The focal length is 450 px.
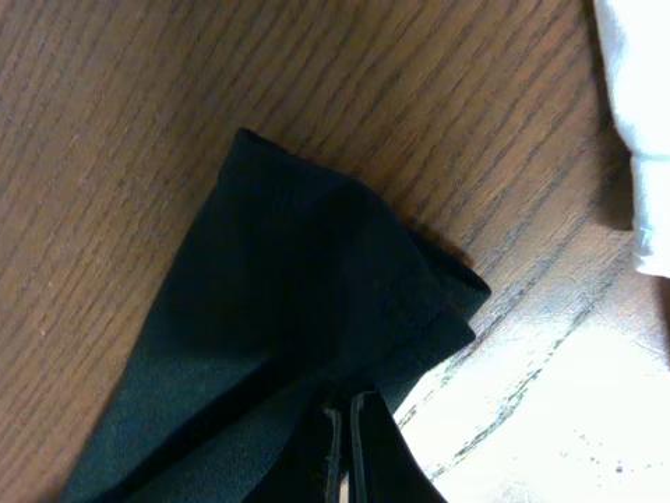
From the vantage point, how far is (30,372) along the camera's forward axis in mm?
140

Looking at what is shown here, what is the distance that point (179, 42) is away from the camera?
0.360ft

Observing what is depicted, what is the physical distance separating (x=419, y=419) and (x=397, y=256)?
4.6 cm

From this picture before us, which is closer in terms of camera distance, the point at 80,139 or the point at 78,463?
the point at 80,139

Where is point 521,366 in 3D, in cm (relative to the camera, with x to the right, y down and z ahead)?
(4.6, 2.9, 11.1)

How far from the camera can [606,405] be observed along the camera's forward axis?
109 mm

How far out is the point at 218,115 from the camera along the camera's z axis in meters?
0.11

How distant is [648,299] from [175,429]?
0.424 ft

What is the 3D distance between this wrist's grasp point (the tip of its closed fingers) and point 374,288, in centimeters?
3.1

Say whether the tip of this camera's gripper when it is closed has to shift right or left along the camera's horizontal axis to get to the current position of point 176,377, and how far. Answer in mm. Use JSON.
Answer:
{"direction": "left", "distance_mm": 46}

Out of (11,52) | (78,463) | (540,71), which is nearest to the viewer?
(540,71)

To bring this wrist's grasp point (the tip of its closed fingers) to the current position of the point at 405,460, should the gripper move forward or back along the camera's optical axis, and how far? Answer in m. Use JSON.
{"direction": "back", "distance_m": 0.033}

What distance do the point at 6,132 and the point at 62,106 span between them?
0.02 m

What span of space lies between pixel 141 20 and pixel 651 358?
147 mm

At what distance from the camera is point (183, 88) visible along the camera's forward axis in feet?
0.37

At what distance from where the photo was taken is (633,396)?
10.8 cm

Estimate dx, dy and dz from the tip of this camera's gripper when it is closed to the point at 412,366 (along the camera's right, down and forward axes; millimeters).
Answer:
(17, -6, 18)

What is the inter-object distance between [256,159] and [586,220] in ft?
0.26

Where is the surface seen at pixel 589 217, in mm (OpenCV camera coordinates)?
(58, -8, 101)

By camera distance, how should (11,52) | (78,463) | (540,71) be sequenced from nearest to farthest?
(540,71), (11,52), (78,463)

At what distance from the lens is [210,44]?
0.11 meters

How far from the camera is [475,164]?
4.07 inches

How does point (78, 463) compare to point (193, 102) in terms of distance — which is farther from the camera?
point (78, 463)

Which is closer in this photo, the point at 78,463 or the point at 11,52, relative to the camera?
the point at 11,52

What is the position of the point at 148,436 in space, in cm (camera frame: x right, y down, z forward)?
(-5.5, 5.5, 13.4)

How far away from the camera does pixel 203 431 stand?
0.13 metres

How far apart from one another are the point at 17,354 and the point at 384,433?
0.12m
